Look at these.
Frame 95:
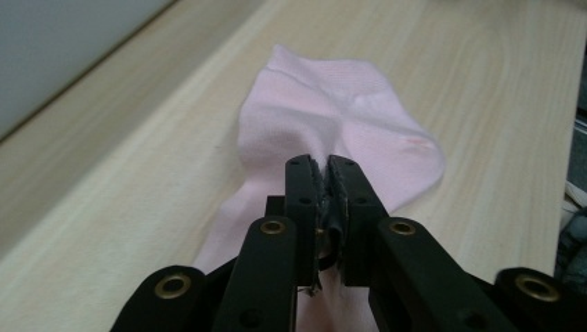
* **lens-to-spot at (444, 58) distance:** 18.8 centimetres
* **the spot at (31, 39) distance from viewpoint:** 12.2 centimetres
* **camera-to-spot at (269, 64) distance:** 16.8 centimetres
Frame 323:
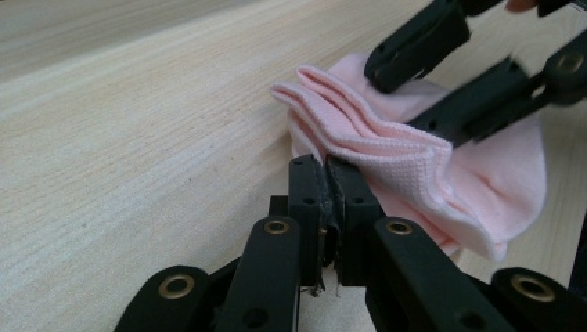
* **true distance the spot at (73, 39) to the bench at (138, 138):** 5.8 centimetres
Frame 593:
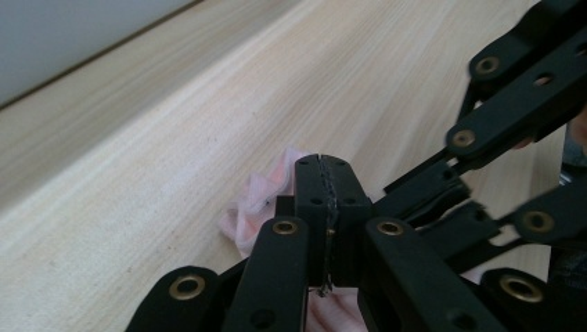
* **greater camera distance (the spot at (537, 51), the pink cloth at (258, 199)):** the pink cloth at (258, 199)
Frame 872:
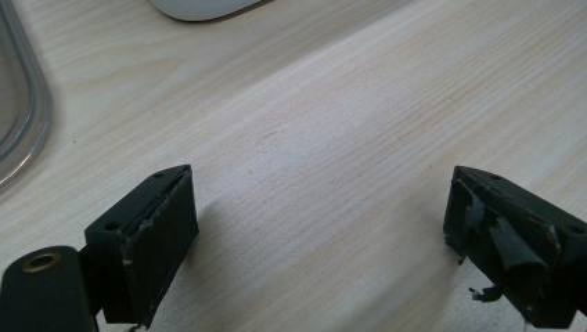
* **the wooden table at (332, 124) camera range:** 12.0 centimetres
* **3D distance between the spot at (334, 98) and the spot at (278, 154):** 3.5 centimetres
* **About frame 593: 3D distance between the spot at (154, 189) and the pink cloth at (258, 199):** 4.7 centimetres
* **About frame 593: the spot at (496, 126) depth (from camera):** 8.1 centimetres
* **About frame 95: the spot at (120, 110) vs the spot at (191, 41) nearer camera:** the spot at (120, 110)
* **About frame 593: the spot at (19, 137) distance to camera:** 12.8 centimetres
